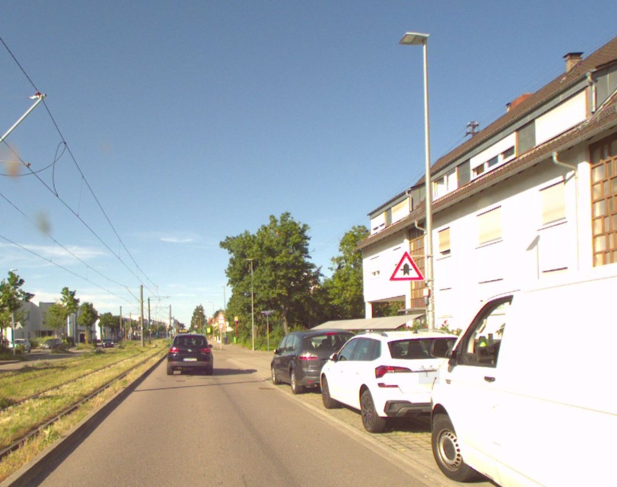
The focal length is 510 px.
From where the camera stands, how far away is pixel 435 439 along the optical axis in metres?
5.73

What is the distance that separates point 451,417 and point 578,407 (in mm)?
2103

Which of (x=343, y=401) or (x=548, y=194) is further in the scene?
(x=548, y=194)

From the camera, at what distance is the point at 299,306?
5993 centimetres

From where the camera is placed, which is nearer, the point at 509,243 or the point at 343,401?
the point at 343,401

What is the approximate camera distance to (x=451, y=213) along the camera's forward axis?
84.4ft

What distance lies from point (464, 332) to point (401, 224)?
81.5 ft

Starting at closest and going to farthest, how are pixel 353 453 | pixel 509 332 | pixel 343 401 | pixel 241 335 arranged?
1. pixel 509 332
2. pixel 353 453
3. pixel 343 401
4. pixel 241 335

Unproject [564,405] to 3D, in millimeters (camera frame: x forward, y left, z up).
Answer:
(3496, -1516, -1011)

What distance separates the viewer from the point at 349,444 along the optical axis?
23.1 ft

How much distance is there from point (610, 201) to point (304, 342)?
10121 mm

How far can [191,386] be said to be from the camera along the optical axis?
14.5m

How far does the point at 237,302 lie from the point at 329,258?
10240 millimetres

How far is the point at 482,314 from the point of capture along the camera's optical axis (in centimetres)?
513

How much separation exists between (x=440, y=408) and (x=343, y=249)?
48.0 meters

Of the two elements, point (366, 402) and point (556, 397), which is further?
point (366, 402)

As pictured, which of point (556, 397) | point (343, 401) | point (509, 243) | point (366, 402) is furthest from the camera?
point (509, 243)

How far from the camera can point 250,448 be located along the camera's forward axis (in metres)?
6.56

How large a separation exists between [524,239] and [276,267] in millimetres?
29390

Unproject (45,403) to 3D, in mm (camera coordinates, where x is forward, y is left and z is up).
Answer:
(10261, 6001, -3544)

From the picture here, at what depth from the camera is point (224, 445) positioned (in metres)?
6.73

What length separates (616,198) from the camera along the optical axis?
17.2m

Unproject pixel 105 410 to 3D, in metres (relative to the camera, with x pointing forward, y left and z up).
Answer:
(9.14, 4.00, -3.24)
